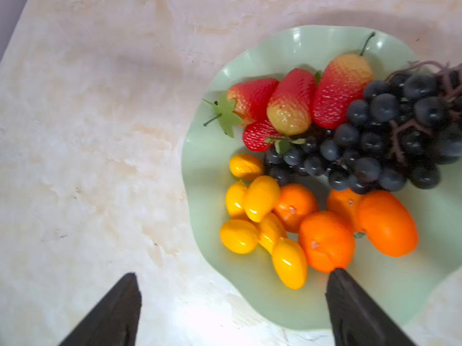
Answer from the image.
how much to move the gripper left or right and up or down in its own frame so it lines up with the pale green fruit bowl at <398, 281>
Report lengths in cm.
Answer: 11.4 centimetres right, 8.0 centimetres down
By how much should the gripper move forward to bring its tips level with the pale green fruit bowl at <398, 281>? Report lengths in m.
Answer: 0.057 metres
